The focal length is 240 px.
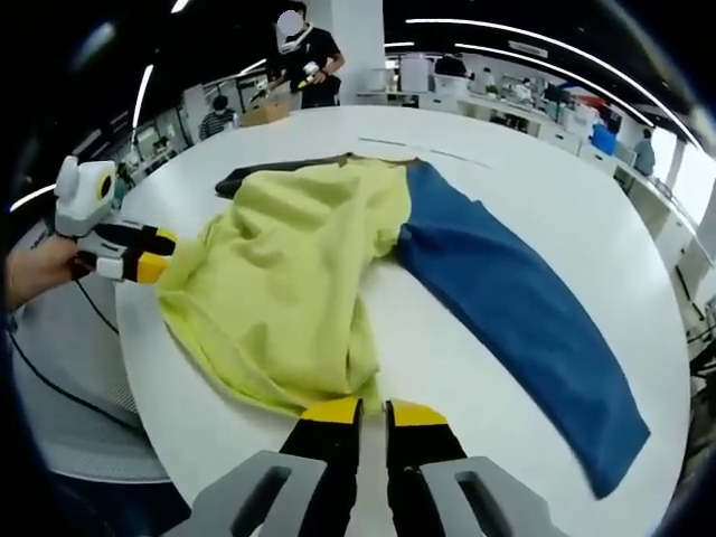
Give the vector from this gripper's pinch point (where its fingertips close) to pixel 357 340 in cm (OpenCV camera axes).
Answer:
(-1.8, -2.7, 0.1)

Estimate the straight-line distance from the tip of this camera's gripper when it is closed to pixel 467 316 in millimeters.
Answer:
75

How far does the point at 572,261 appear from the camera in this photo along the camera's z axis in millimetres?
191

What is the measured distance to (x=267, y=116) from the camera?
34.38 inches

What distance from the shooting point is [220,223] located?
24.1 cm

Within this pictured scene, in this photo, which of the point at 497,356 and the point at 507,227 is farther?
the point at 507,227

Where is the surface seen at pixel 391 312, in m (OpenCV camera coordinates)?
(0.015, 0.017, 0.167)

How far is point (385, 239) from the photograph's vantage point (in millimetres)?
183

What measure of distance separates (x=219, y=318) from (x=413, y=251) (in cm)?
16.7

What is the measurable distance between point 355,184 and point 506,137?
0.646 metres

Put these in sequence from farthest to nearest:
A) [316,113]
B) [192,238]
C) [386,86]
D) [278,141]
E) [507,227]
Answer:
[386,86], [316,113], [278,141], [192,238], [507,227]

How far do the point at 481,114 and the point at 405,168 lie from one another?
4.318 meters

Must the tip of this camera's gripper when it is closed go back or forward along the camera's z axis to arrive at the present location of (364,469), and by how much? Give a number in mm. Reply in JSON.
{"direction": "back", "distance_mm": 27}

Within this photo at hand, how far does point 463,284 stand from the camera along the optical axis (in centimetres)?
17.6

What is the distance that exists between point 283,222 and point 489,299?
0.206 meters

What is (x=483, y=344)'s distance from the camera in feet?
0.478

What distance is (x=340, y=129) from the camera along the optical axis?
551mm

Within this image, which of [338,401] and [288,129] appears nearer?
[338,401]

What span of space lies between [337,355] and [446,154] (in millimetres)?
417

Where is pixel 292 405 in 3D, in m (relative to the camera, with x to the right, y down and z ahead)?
(-0.043, 0.065, 0.117)

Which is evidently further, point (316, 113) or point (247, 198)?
point (316, 113)

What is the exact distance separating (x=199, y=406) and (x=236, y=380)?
0.043 m

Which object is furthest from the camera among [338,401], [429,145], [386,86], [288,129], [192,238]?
[386,86]

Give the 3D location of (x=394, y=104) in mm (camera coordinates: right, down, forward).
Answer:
(303, -2241, 2238)

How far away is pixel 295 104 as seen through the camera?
1147mm

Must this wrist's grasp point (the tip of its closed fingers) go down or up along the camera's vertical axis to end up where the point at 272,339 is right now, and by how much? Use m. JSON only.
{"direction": "up", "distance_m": 0.024}

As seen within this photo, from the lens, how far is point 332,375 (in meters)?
0.116
